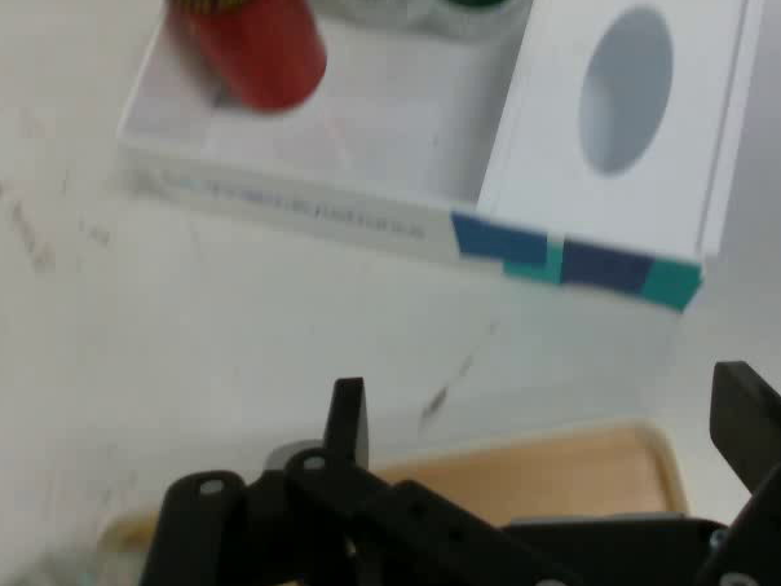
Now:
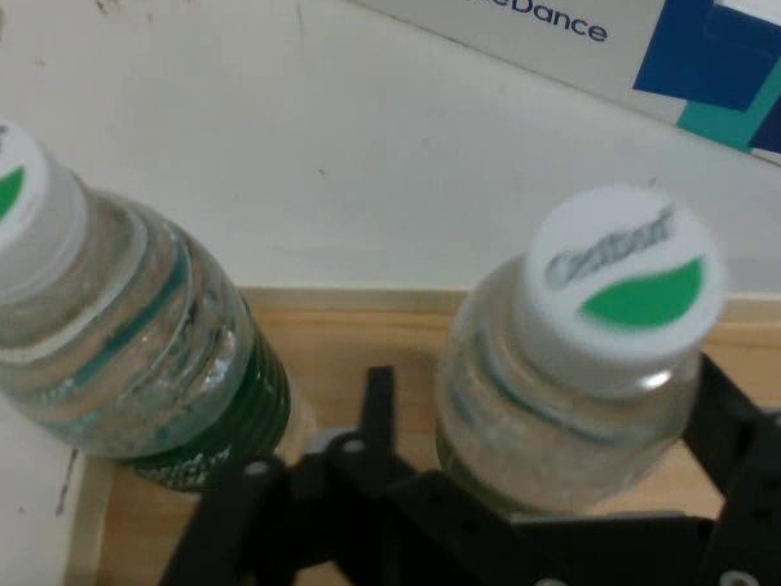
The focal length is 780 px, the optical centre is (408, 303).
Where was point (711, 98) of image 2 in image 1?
[518, 261]
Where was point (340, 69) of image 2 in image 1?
[236, 278]
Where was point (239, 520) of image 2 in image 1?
on the gripper
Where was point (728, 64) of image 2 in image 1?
[516, 245]
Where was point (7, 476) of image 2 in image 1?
out of view
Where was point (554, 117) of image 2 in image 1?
[409, 283]
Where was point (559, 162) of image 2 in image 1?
[420, 322]
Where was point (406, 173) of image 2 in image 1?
[304, 358]
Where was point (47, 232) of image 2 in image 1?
out of view
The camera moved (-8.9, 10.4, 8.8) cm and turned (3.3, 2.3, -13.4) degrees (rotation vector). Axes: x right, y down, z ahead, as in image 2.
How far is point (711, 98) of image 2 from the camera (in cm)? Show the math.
In image 1: (518, 261)
Lens distortion: small
Corrected for the turn = (518, 261) rotated by (-3.3, -2.3, 13.4) degrees = (488, 329)
Parallax in y = 329 − 98 = 231 px
Pixels from centre = 329 − 303 = 26 px
Depth = (focal length × move down − pixels from centre × move ahead) ÷ parallax = (780 × 10.4 − 26 × 8.8) ÷ 231 = (8112 − 228.8) ÷ 231 = 7883.2 ÷ 231 = 34.1 cm
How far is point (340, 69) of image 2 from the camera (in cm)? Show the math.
In image 1: (236, 278)
Lens distortion: small
Corrected for the turn = (236, 278) rotated by (-3.3, -2.3, 13.4) degrees = (209, 279)
Parallax in y = 279 − 69 = 210 px
Pixels from centre = 279 − 303 = -24 px
Depth = (focal length × move down − pixels from centre × move ahead) ÷ parallax = (780 × 10.4 − (-24) × 8.8) ÷ 210 = (8112 − (-211.2)) ÷ 210 = 8323.2 ÷ 210 = 39.6 cm
